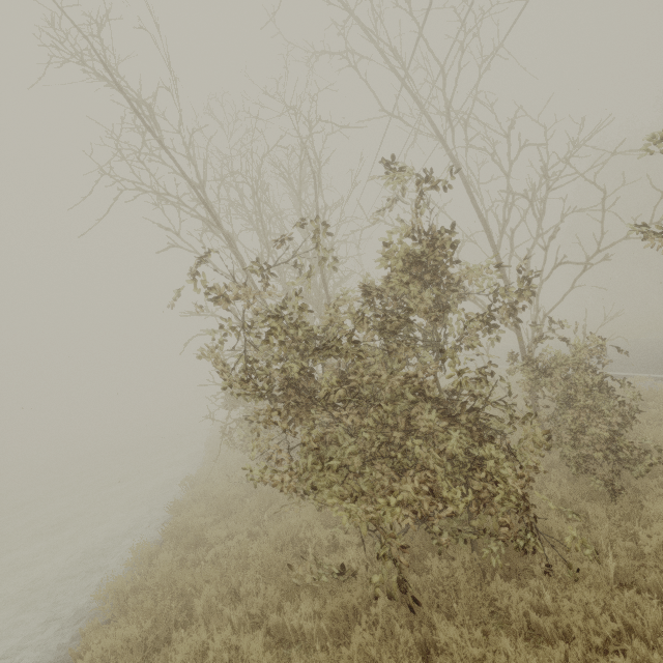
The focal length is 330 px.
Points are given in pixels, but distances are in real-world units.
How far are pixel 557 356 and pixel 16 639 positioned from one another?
1193 centimetres

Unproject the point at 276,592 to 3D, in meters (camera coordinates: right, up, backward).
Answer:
(-0.88, -4.16, -5.29)

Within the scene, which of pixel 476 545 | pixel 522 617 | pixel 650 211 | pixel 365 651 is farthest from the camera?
pixel 650 211

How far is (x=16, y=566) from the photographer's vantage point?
1070 cm

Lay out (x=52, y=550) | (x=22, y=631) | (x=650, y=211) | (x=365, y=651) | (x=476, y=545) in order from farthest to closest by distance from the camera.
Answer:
(x=650, y=211) → (x=52, y=550) → (x=22, y=631) → (x=476, y=545) → (x=365, y=651)

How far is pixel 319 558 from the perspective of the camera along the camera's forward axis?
6301 millimetres

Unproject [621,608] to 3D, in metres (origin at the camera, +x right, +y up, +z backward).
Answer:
(3.25, -3.11, -3.72)

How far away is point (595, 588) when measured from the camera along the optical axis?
381cm

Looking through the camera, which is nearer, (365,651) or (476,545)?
(365,651)

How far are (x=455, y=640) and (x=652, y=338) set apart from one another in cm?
2224

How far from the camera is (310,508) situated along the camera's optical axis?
275 inches

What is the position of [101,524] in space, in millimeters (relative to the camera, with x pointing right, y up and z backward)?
(-8566, -7180, -12320)

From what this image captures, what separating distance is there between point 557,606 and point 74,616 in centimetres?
879

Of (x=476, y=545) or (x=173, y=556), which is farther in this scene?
(x=173, y=556)

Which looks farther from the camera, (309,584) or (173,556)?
(173,556)

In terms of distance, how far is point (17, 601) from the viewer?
8367 mm

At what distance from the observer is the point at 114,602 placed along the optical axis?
6059 mm

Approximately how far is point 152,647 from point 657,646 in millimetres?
6705

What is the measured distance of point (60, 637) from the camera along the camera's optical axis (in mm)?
6195

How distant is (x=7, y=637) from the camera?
6785mm

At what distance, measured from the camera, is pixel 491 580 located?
4781 millimetres
